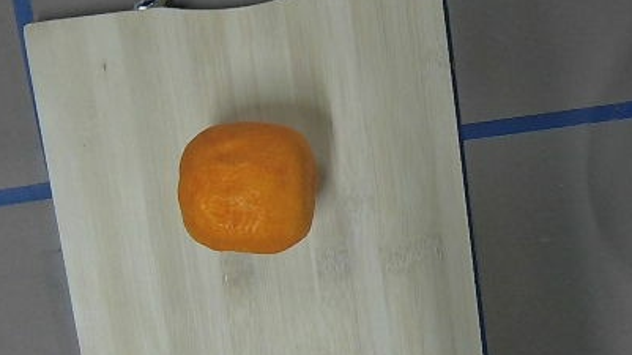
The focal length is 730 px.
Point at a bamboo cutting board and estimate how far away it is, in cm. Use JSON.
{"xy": [350, 327], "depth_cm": 44.8}
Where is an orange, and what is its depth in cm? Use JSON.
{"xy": [248, 174], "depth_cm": 36.8}
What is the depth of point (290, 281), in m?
0.443
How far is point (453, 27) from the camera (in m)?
0.440
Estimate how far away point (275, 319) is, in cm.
44.5
